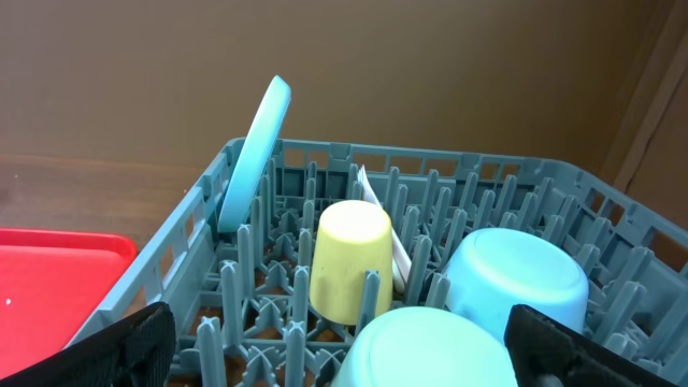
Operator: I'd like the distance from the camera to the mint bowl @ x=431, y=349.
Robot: 19.5 centimeters
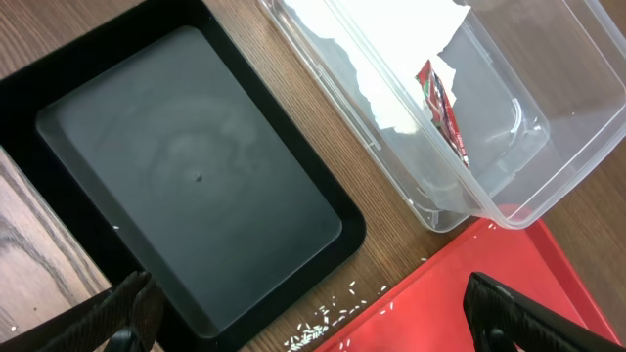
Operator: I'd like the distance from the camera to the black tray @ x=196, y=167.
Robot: 29.1 centimeters
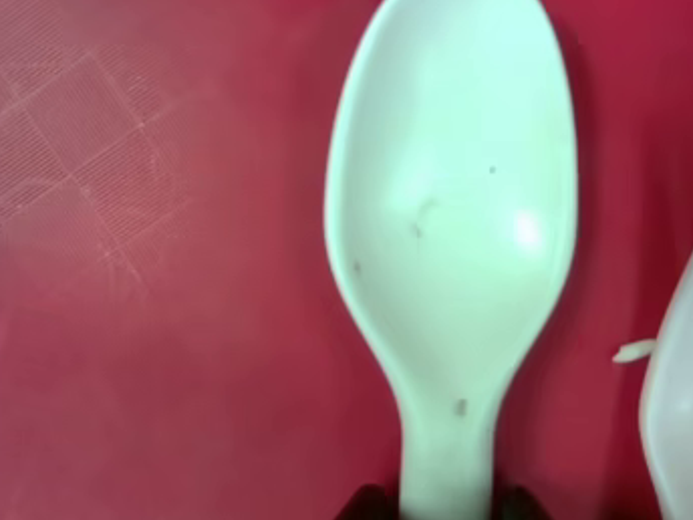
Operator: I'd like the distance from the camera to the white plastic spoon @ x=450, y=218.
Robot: 9.1 centimeters
